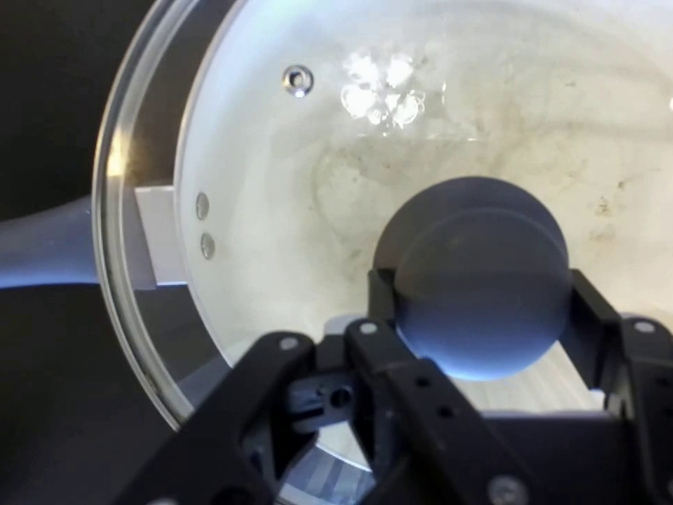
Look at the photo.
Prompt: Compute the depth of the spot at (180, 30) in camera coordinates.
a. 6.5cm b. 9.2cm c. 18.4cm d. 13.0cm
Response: c. 18.4cm

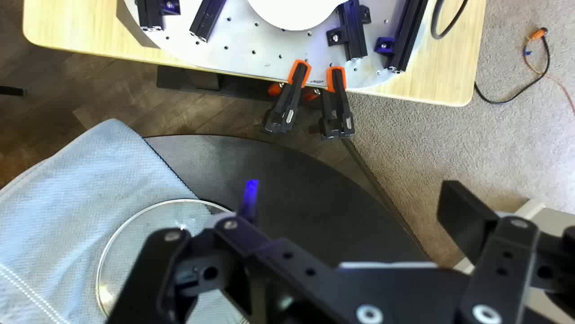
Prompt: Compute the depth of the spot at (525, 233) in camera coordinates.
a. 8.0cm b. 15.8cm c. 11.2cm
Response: c. 11.2cm

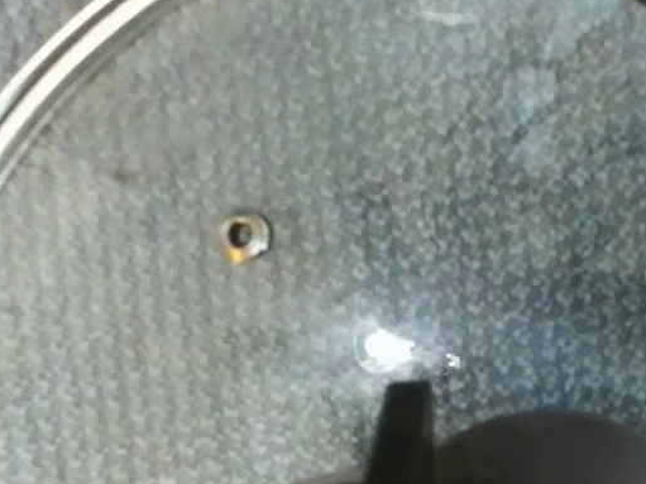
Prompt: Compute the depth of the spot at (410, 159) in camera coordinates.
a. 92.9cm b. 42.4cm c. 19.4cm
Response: c. 19.4cm

